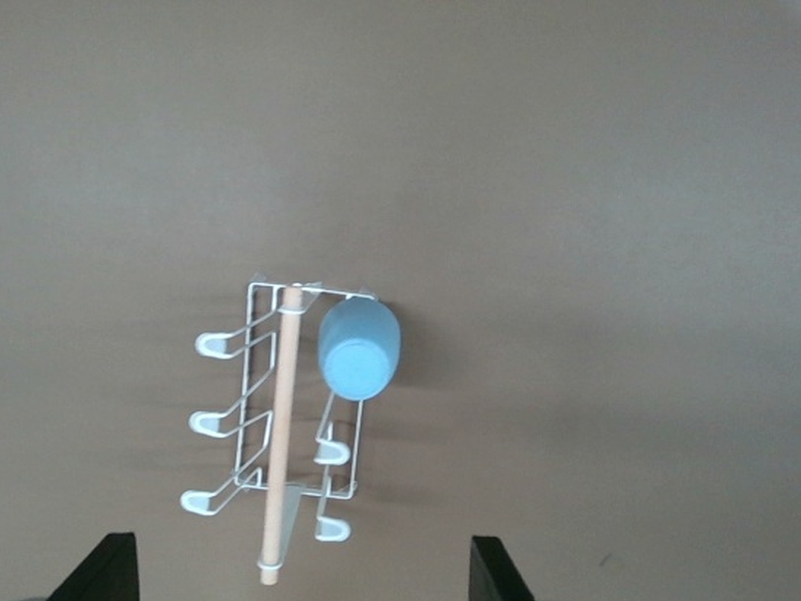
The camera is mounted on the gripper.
<question>What width must the gripper clear to close on the cup?
1: 6.7 cm
2: 3.5 cm</question>
<answer>1</answer>
<question>Which is further into the scene, the cup or the holder?
1: the holder
2: the cup</question>
<answer>1</answer>
<question>What is the direct line distance between the holder at pixel column 250, row 312 and the cup at pixel column 359, row 349?
1: 56.9 cm
2: 40.2 cm
3: 28.4 cm
4: 20.0 cm</question>
<answer>4</answer>
